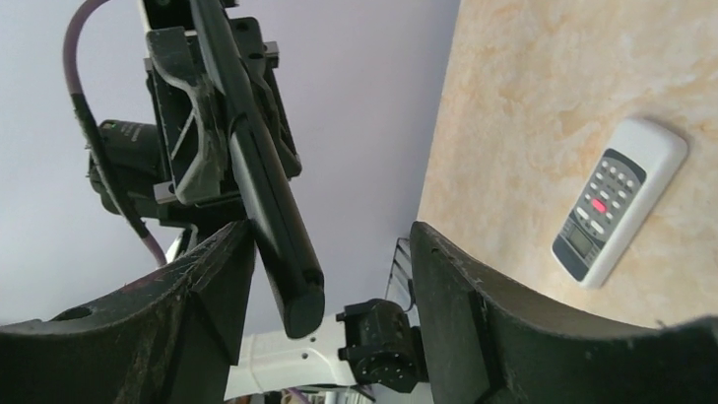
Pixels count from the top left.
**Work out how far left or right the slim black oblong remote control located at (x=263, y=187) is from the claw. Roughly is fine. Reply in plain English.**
2 cm to the left, more or less.

